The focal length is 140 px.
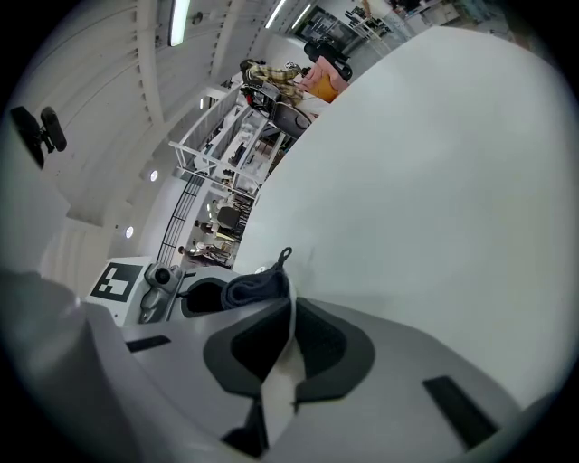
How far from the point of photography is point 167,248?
5.749 meters

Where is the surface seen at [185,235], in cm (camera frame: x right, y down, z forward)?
(-587.2, 19.3, 634.3)

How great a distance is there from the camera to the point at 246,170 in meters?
1.876

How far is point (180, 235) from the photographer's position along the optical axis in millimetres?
6199

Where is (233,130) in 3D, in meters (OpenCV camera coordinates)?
(-1.075, -1.867, 2.056)

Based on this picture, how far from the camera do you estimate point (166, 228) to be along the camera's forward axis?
5784 millimetres

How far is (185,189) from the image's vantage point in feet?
21.297

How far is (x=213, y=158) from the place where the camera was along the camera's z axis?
5.267ft

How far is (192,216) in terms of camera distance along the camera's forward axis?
6658mm

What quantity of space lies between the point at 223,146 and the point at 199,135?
0.483m

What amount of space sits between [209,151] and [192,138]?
1.746ft

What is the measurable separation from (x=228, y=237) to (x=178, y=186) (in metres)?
6.569

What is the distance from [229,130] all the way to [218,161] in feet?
2.269

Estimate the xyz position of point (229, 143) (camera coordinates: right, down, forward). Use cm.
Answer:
(-123.5, -174.2, 225.9)

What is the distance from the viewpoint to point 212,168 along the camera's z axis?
6.603 ft

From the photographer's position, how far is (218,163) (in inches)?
64.55
